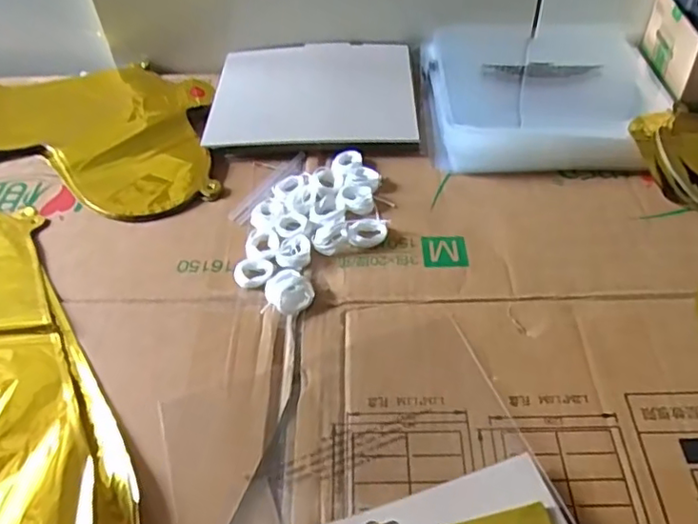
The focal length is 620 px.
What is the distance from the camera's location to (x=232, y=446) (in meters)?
0.369

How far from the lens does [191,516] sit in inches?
13.37

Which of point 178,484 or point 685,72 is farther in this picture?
point 685,72

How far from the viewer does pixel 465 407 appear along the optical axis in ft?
1.251

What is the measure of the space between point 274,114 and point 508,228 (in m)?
0.264

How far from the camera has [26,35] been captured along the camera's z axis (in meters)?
1.399

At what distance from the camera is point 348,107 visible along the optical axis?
24.60 inches

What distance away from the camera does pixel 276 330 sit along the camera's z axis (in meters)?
0.428

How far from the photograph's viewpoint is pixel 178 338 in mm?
425

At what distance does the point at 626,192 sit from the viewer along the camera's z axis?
514mm

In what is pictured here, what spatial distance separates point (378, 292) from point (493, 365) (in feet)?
0.317

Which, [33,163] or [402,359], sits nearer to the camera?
[402,359]

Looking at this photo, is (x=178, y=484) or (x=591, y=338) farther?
(x=591, y=338)

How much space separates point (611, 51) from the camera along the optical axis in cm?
65.5

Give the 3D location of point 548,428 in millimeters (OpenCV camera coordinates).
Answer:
(121, 100, 371)

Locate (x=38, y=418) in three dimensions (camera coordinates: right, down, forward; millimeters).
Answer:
(-190, 96, 378)

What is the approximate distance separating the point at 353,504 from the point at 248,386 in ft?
0.335

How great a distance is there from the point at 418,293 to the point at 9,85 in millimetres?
519

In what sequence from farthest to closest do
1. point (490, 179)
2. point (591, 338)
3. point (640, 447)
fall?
point (490, 179), point (591, 338), point (640, 447)

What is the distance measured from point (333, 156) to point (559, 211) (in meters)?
0.200

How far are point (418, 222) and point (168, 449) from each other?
0.830ft

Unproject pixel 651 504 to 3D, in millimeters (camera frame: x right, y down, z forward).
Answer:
(167, 133, 339)

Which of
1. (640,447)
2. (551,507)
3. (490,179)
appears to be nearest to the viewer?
(551,507)
